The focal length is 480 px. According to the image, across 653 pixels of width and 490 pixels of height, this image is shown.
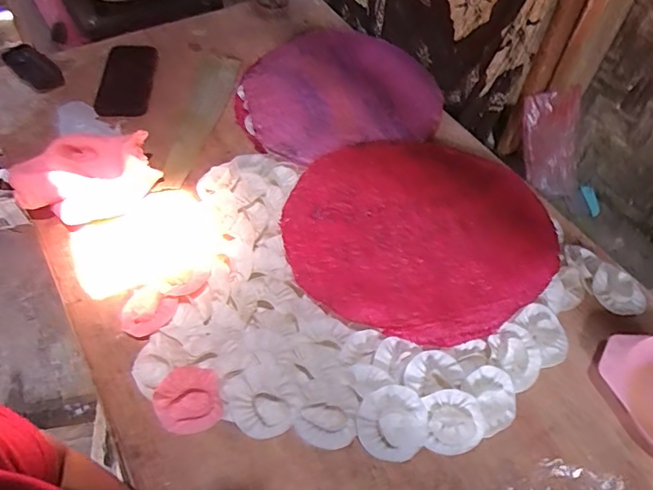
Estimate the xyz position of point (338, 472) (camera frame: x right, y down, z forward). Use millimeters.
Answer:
(12, 227, 477)

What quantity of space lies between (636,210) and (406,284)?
0.47 meters

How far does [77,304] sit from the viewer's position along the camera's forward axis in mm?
568

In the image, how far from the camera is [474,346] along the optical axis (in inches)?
21.15

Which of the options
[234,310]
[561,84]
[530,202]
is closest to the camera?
[234,310]

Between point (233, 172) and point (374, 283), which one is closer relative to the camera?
point (374, 283)

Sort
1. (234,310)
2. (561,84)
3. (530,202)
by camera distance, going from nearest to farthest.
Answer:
1. (234,310)
2. (530,202)
3. (561,84)

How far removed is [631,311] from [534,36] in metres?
0.39

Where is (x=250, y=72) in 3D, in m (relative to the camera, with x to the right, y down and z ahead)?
(-0.130, -0.294, 0.814)

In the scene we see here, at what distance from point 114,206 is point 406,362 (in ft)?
1.39

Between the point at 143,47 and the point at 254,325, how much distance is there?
0.56 meters

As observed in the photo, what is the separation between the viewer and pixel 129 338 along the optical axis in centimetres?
54.3

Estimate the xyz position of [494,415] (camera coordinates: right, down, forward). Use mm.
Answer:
(178, 180, 505)

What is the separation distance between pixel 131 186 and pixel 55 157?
10.7 centimetres

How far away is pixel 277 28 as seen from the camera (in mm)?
901

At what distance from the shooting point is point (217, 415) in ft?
1.63

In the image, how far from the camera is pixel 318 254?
0.58m

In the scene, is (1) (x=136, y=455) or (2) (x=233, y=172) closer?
(1) (x=136, y=455)

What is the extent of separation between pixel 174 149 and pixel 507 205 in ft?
1.60

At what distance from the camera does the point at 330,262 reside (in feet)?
1.89

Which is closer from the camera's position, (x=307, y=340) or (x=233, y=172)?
(x=307, y=340)

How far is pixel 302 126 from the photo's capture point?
2.302 feet

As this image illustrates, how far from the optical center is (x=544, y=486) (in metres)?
0.48
